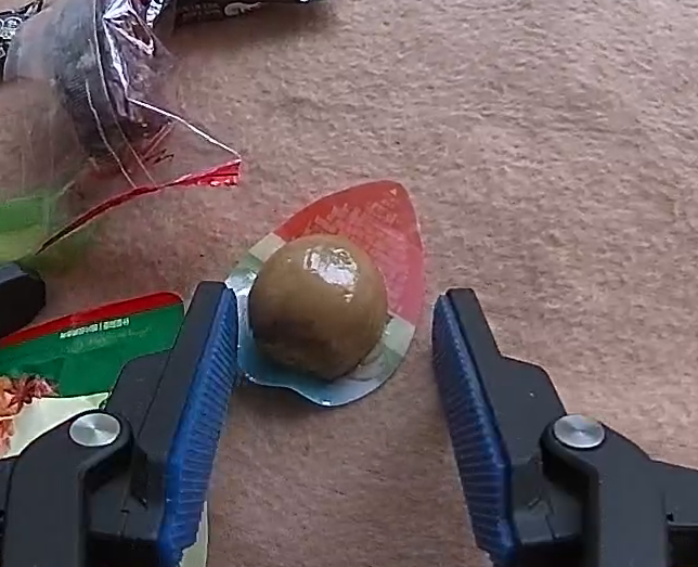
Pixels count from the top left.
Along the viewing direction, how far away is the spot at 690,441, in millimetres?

The depth is 113 mm.

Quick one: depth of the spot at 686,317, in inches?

That's 4.9 in.

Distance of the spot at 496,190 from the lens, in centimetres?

I'd say 14.3 cm.

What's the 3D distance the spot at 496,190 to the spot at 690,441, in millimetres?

It comes to 68 mm.

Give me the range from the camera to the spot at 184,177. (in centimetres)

15.3 cm from the camera.

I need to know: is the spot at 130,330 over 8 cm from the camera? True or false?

true

